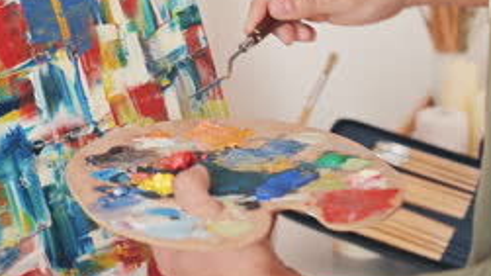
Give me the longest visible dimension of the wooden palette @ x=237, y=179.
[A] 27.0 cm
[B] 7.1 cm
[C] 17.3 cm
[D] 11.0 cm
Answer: [A] 27.0 cm
